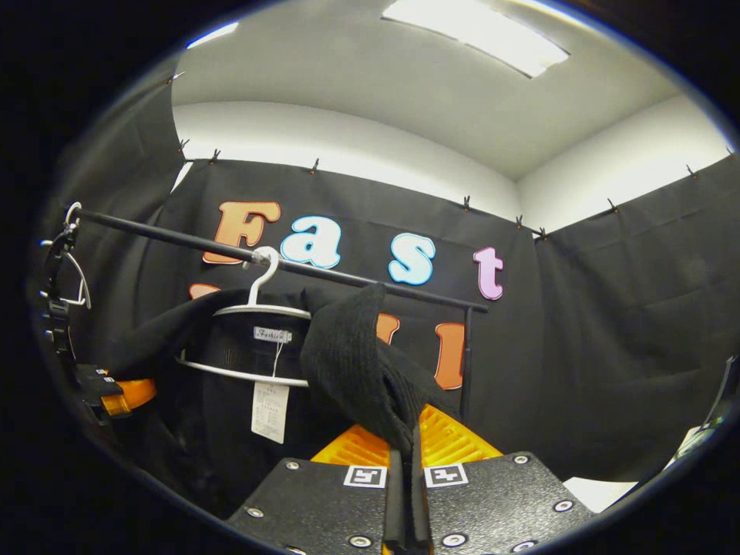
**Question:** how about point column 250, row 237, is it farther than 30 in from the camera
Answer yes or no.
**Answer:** Yes.

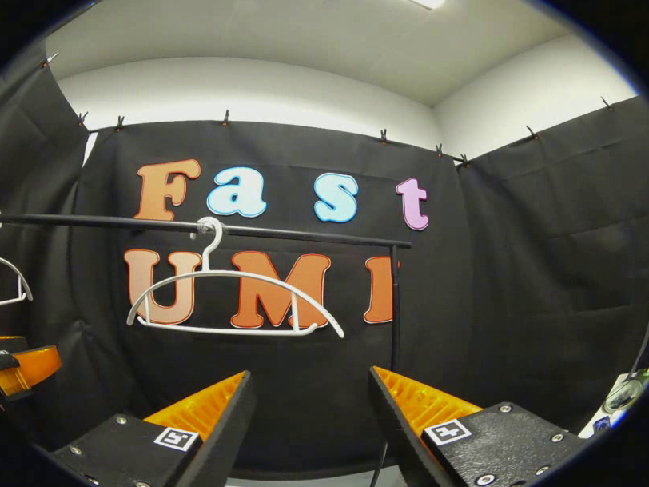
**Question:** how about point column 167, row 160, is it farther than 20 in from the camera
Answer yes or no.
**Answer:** Yes.

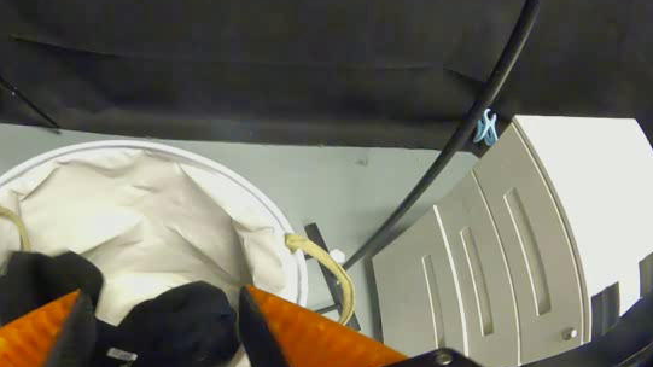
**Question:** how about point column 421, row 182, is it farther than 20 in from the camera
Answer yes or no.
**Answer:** Yes.

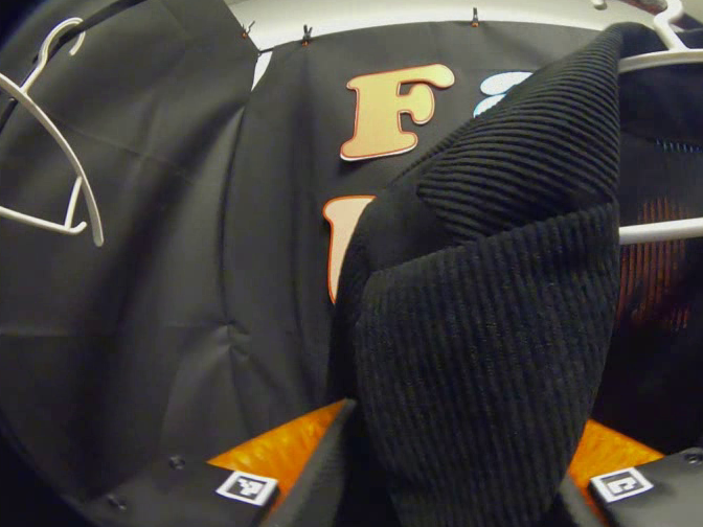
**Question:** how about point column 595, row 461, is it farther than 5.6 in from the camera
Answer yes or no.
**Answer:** No.

